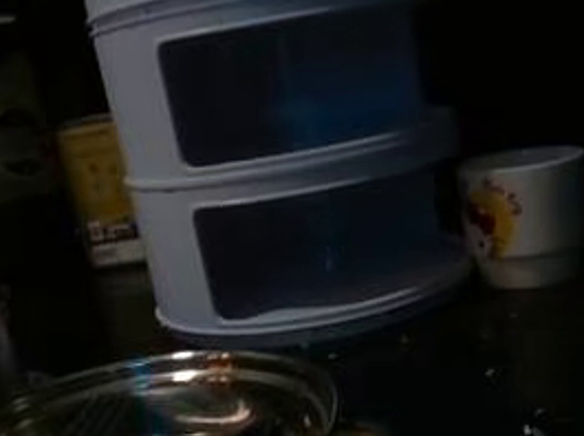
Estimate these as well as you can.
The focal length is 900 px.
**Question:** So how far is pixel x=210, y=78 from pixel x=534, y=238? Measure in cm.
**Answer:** ~23.1 cm

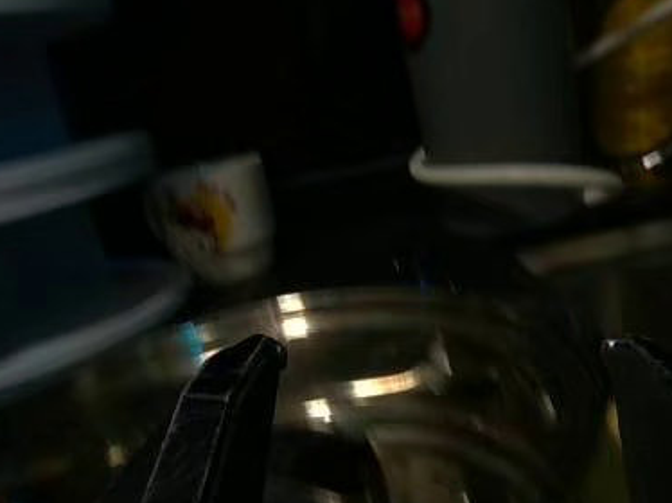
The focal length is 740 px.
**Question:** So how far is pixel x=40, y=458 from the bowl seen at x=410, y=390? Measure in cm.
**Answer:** ~10.7 cm

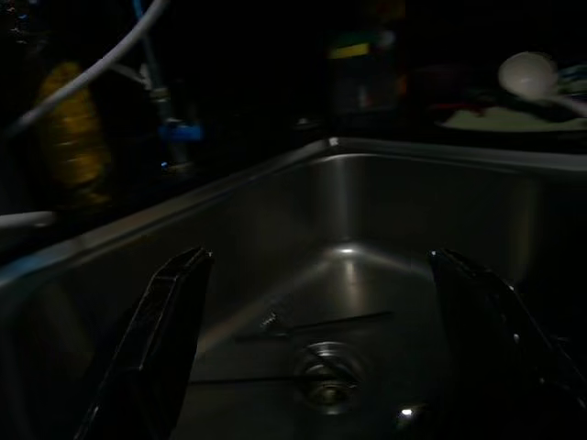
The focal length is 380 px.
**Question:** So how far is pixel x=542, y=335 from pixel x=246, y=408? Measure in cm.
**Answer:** ~43.2 cm

